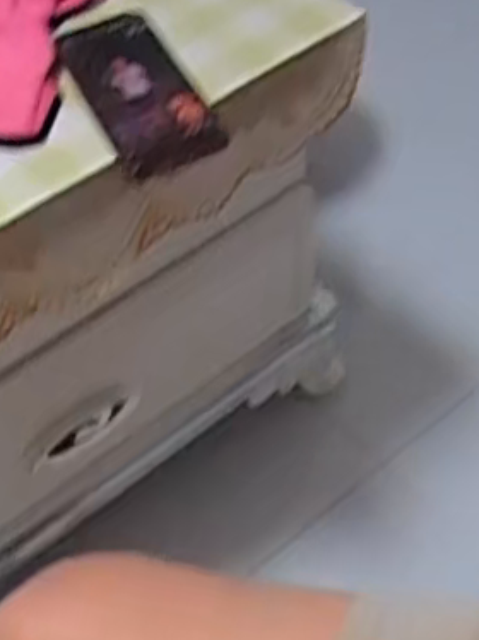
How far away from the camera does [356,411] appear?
1.155 m

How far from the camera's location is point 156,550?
3.343ft

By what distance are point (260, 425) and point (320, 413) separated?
0.238 feet

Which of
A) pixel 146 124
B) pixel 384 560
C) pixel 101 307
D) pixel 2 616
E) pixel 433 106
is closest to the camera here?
pixel 2 616

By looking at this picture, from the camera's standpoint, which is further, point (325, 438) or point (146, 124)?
point (325, 438)

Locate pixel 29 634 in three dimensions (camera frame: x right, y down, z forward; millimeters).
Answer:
(-106, 158, 489)

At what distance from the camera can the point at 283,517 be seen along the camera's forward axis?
1.061 meters

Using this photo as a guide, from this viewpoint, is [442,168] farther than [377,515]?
Yes

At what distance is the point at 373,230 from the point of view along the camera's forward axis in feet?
4.583

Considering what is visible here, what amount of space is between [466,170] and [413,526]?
542 mm

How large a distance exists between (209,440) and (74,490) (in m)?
0.170

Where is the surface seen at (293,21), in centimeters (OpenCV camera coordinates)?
(4.3, -23.5, 76.7)

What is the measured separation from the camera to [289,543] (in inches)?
41.69

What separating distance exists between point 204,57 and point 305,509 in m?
0.536

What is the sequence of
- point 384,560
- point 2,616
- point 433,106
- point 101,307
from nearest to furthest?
point 2,616, point 101,307, point 384,560, point 433,106

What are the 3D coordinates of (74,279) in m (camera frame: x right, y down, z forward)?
(-0.122, -0.030, 0.721)

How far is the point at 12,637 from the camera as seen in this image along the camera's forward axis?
0.488 m

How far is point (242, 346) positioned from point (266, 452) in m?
0.137

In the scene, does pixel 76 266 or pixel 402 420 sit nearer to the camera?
pixel 76 266

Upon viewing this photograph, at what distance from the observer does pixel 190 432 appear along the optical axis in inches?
40.06

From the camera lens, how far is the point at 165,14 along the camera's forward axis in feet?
2.490

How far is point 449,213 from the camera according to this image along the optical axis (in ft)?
4.651

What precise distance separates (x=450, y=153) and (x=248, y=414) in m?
0.518
